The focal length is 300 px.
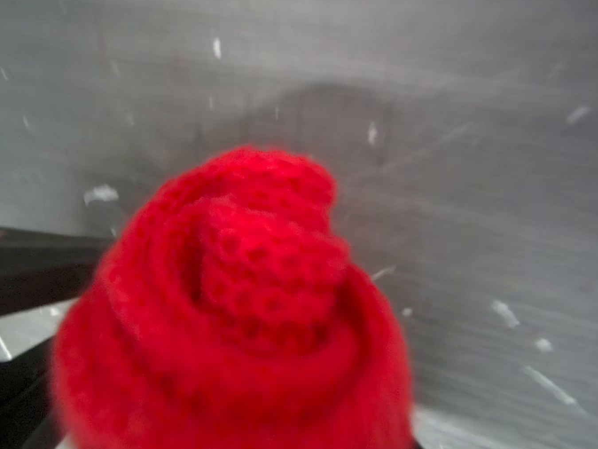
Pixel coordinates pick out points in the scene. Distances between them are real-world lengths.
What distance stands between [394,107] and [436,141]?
13 mm

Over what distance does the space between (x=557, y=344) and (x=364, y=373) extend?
0.181 feet

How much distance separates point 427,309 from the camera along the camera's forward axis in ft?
0.306

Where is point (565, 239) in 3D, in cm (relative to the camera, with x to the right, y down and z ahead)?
(6.5, 0.3, 8.1)

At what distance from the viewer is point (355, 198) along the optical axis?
87 millimetres

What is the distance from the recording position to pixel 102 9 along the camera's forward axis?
0.083 m

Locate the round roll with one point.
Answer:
(232, 320)

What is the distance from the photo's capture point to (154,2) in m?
0.080

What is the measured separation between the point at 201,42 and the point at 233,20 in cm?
1.1

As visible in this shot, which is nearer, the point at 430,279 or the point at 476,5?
the point at 476,5

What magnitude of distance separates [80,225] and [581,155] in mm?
154

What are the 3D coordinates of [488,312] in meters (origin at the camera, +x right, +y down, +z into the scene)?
(0.052, 0.023, 0.090)

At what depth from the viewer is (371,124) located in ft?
0.263

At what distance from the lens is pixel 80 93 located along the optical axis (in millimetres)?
92

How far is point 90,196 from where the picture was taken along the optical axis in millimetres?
103

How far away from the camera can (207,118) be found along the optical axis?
0.087 m

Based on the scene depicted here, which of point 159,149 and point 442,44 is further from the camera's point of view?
point 159,149
